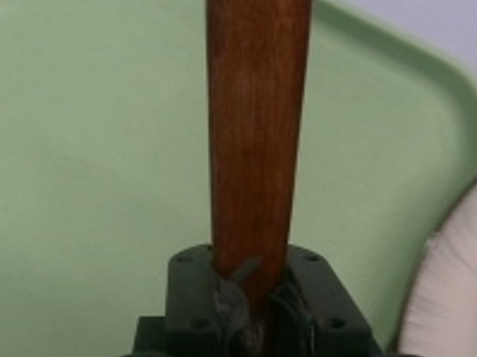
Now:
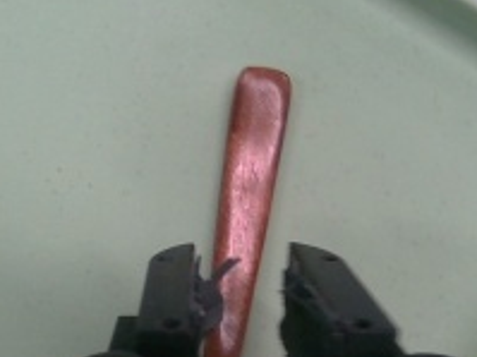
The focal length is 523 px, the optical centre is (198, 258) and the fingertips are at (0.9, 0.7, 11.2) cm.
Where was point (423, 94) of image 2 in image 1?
[323, 80]
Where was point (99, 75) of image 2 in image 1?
[90, 89]
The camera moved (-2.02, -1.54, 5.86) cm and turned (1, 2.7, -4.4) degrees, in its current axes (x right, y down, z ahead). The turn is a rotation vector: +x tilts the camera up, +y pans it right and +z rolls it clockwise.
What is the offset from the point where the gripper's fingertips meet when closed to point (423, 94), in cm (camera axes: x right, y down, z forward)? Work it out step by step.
In image 1: (323, 80)
Lens distortion: small
Corrected for the turn = (323, 80) rotated by (-1, -2.7, 4.4) degrees = (309, 101)
Disparity in x = 309 - 423 = -114 px
Pixels from centre = 309 - 198 = 111 px
Depth = (focal length × move right - pixels from centre × move ahead) / disparity = (523 × (-2.02) - 111 × 5.86) / (-114) = (-1056.46 - 650.46) / (-114) = -1706.92 / (-114) = 15.0 cm
Right of the camera = (x - centre x) × depth / focal length = (423 - 198) × 15.0 / 523 = 6.5 cm
Down from the camera = (y - centre y) × depth / focal length = (94 - 258) × 15.0 / 523 = -4.7 cm
Offset = (right, down, depth) - fingertips = (6.5, -4.7, 15.0) - (0.9, 0.7, 11.2) = (5.6, -5.4, 3.8) cm
Between the fingers? no
